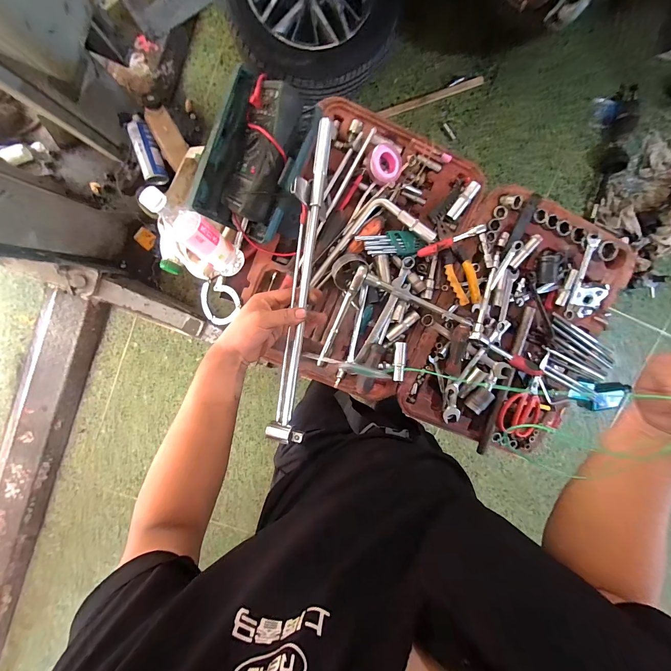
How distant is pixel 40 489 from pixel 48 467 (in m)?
0.102

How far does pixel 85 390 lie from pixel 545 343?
173.1cm

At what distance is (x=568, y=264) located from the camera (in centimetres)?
62.1

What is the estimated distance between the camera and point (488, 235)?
1.915 feet

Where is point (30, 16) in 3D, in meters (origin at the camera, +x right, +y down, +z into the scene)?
(-0.550, -0.576, 0.543)

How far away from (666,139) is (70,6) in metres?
2.063

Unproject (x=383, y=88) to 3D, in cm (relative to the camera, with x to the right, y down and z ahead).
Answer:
(20.5, -105.0, 127.8)

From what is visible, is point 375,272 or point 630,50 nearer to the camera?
point 375,272

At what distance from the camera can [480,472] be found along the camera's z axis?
60.01 inches

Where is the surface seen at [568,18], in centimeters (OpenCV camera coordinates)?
(62.7, -85.2, 80.8)

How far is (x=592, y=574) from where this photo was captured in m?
0.348

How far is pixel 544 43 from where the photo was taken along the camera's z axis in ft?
3.925

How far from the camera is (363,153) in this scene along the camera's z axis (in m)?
0.558

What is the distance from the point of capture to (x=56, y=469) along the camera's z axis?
1387 mm

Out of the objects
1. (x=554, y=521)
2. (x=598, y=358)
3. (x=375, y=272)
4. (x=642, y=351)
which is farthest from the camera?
(x=642, y=351)

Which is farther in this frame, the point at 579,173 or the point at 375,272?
the point at 579,173

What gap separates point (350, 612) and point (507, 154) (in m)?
1.670

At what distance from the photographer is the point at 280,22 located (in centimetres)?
105.6

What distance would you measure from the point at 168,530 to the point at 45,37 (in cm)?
91.3

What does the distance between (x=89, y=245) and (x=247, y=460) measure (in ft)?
3.634

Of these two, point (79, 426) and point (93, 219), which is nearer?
point (93, 219)

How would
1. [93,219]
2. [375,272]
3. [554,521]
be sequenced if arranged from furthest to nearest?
1. [93,219]
2. [375,272]
3. [554,521]

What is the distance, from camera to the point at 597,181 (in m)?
1.337
